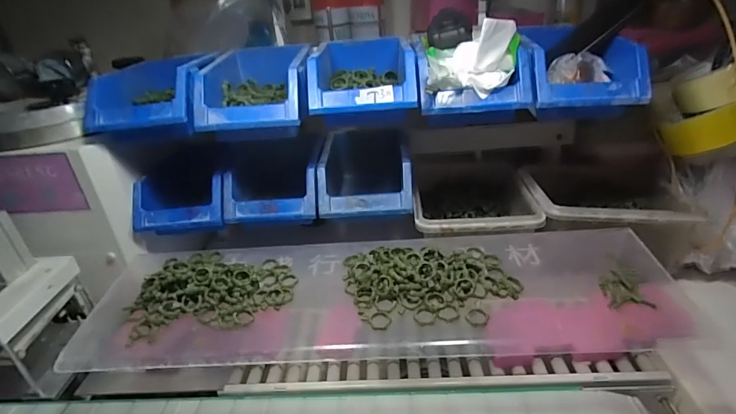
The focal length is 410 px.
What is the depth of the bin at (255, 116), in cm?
54.1
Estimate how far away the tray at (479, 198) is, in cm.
60.1
